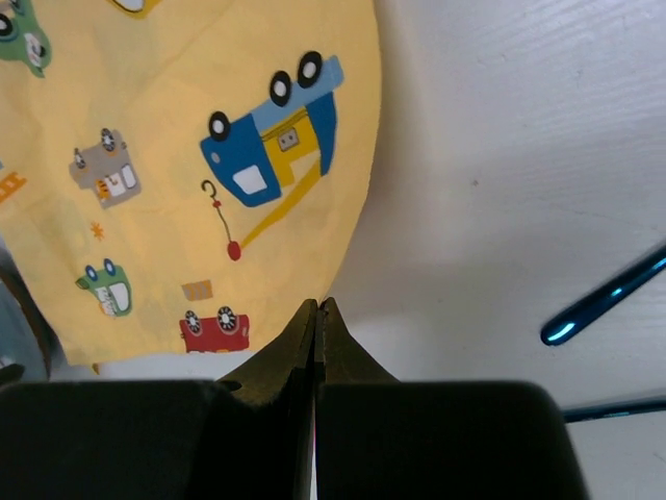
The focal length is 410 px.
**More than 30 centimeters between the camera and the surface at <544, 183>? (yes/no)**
no

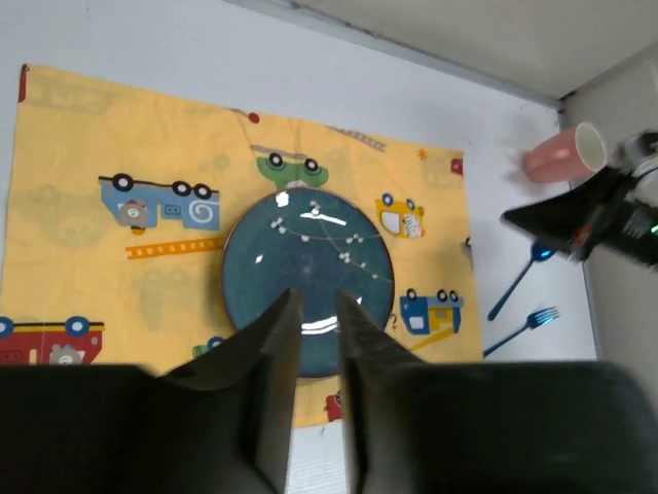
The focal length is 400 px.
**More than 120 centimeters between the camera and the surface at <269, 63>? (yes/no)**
no

